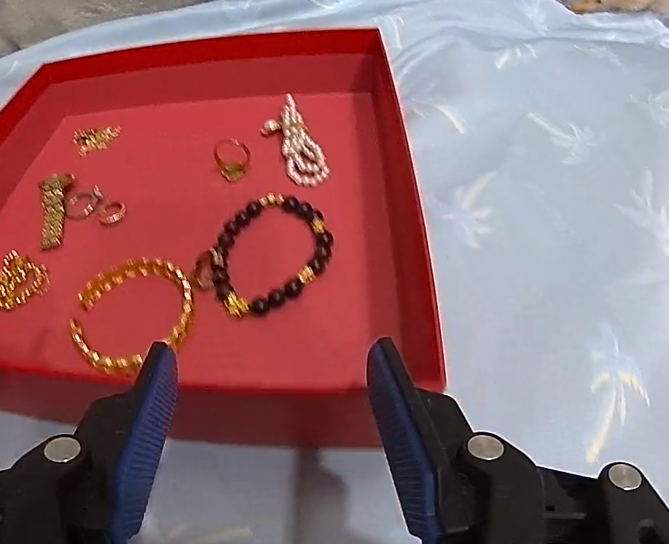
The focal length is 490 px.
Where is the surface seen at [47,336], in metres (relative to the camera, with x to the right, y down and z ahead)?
(-0.130, 0.032, 0.196)

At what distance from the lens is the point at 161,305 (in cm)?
20.8

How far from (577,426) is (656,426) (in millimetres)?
40

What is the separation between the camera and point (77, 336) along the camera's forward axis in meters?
0.192

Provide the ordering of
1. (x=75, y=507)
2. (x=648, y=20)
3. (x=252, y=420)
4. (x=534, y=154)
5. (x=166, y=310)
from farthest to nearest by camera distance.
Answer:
(x=648, y=20)
(x=534, y=154)
(x=166, y=310)
(x=252, y=420)
(x=75, y=507)

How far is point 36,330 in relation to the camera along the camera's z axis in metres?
0.197

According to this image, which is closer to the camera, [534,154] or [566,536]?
[566,536]

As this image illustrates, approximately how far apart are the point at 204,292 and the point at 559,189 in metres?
0.192

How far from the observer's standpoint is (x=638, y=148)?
253 millimetres

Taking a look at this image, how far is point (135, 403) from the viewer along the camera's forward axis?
0.282 feet

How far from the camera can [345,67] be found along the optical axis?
0.301 meters

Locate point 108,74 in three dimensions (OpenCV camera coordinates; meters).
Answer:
(-0.156, -0.137, 0.296)

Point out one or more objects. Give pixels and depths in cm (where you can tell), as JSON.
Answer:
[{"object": "flat gold band", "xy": [52, 213]}, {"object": "black bead bracelet", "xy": [275, 268]}, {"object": "light blue bedspread", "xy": [665, 256], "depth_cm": 21.2}, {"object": "gold chain bracelet", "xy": [129, 315]}, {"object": "shallow red tray", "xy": [411, 210]}, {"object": "gold ring", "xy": [231, 160]}]

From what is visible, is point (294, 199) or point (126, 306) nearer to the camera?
point (126, 306)

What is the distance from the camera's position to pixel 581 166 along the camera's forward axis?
0.256 metres

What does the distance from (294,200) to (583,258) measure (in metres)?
0.146

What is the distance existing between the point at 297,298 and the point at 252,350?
3.1 centimetres

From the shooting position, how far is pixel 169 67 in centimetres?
29.6
